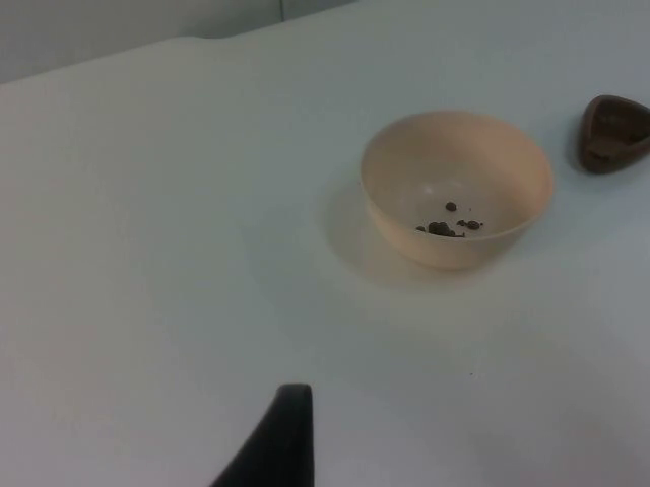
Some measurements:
What's the range from the camera to the bowl?
A. 32.3 cm
B. 54.0 cm
B
In this image, is the bowl narrower than 7 cm?
A. Yes
B. No
B
